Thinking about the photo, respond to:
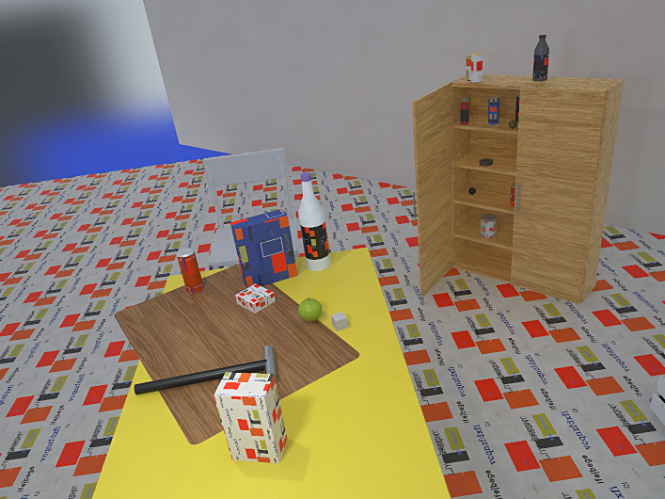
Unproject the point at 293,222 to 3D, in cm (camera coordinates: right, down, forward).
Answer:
(-20.8, -14.4, 293.0)

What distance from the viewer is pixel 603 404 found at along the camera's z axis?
85.21 inches

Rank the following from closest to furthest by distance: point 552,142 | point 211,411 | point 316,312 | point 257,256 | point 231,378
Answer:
1. point 231,378
2. point 211,411
3. point 316,312
4. point 257,256
5. point 552,142

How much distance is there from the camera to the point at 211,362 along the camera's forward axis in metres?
1.335

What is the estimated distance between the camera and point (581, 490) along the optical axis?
1842 millimetres

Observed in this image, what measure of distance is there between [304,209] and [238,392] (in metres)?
0.725

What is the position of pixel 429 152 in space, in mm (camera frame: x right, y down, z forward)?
(478, -476, 2694)

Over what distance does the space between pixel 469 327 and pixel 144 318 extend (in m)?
1.688

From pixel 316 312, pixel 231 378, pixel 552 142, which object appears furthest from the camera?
pixel 552 142

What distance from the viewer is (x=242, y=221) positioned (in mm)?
1568

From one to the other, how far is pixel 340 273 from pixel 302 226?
0.599 ft

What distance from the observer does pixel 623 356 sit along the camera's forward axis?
2.394 m

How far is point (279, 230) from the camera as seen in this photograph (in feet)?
5.183

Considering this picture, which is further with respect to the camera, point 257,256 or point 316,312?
point 257,256

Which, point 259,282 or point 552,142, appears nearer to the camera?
point 259,282

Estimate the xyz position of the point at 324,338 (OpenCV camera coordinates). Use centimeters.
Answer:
(-1.9, 22.4, 137.0)

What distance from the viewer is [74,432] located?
235.9cm

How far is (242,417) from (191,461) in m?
0.173

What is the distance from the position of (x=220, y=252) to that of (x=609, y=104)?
1.884 m

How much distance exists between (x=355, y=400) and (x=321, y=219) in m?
0.613

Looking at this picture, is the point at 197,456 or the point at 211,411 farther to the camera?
the point at 211,411

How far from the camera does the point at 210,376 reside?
1.261 metres

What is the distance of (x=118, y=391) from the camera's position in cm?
257.2
